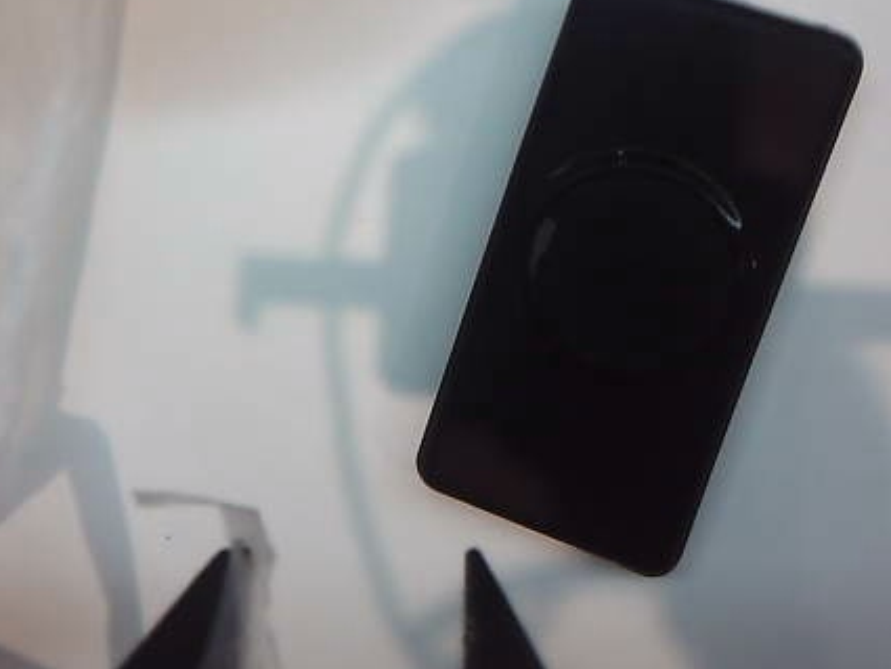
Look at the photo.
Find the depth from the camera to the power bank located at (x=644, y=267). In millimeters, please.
234 millimeters
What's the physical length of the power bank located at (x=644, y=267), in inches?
5.6 inches
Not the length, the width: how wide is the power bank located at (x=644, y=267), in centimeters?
7.1 centimeters
